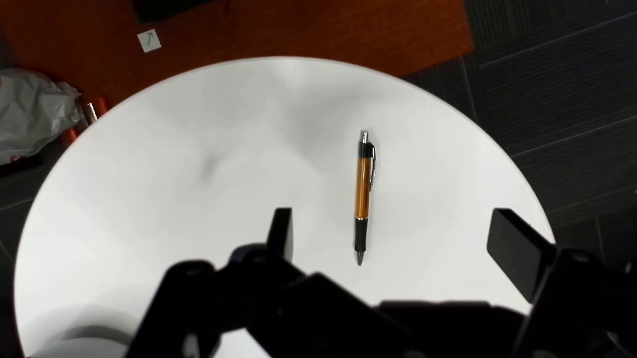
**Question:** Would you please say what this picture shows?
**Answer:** The picture shows an orange and black pen lying on a round white surface, with dark gripper fingers in the foreground.

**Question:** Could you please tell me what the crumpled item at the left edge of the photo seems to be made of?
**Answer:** It seems to be made of thin, translucent plastic.

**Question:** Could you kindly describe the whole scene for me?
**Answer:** A round white tabletop fills most of the view, with an orange and black pen lying on it and the dark fingers of a gripper reaching in from the bottom. Behind it are a reddish-brown surface with a small white label, a crumpled plastic bag on the left, and dark grey flooring on the right.

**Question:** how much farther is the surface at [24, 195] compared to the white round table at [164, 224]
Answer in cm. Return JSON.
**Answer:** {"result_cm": 79.4}

